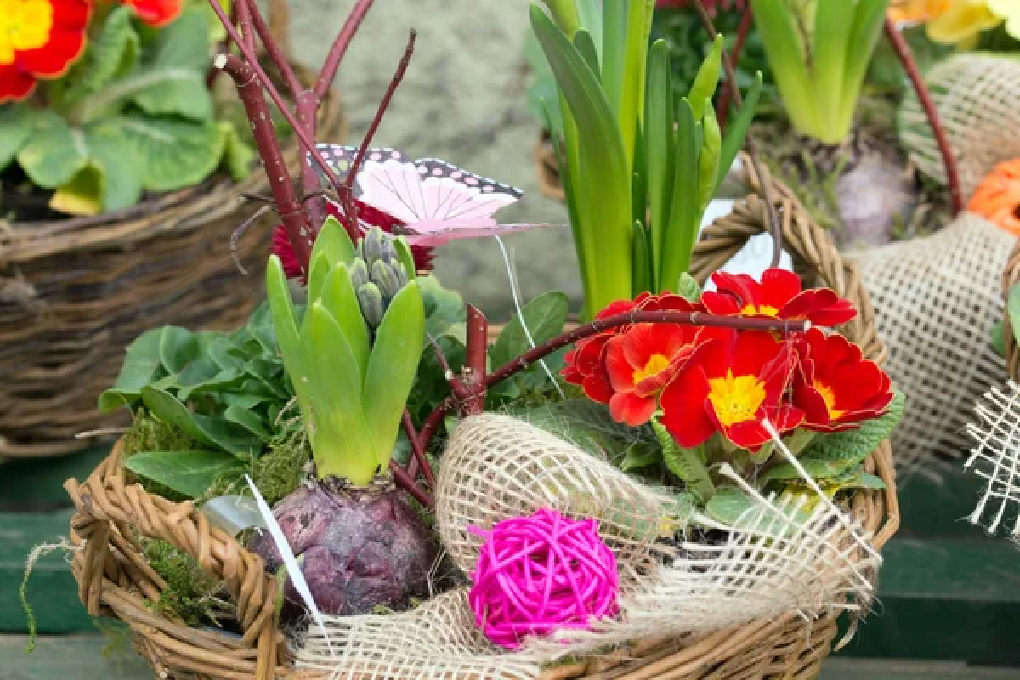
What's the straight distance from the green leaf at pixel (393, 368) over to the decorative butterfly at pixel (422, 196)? 7.3 centimeters
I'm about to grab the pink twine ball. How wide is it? 4.5 centimeters
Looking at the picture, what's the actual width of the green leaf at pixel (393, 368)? 1.5 centimeters
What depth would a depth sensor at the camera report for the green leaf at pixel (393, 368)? 56.8 centimeters
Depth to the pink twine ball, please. 55.0 centimeters
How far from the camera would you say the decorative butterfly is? 61.6 centimeters
